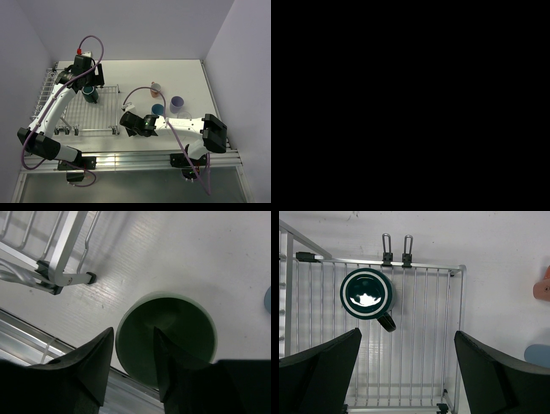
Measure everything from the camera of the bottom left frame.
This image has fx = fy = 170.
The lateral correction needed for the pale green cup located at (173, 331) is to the right.
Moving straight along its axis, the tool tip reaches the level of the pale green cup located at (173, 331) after 2.8 centimetres.
